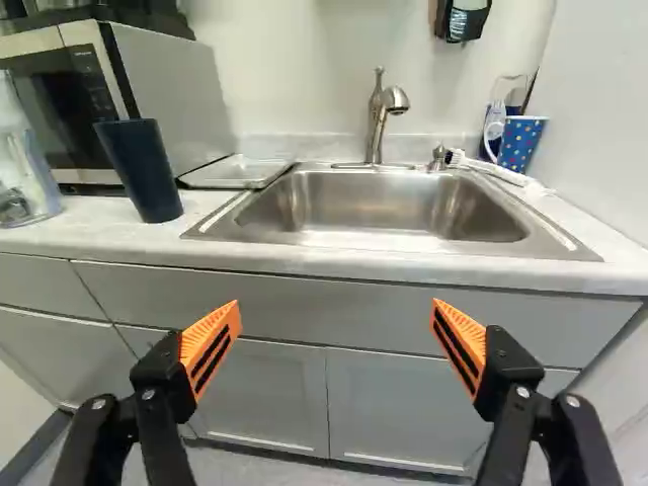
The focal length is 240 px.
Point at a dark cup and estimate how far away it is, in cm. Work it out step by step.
Location: (147, 177)
Opposite edges: (120, 177), (167, 156)
Size in pixels = sqrt((167 - 120)^2 + (177 - 156)^2) = 51 px
Actual size: about 8.1 cm
Depth = focal length * actual size / size in pixels = 240 * 8.1 / 51 = 38.1 cm
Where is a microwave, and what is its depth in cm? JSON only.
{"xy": [172, 87], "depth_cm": 54.8}
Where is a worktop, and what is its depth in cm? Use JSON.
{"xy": [97, 239], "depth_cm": 40.3}
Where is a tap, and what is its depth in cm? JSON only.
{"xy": [377, 122], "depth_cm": 64.8}
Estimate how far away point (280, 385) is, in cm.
50.2
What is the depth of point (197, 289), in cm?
40.7
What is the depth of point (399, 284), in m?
0.353
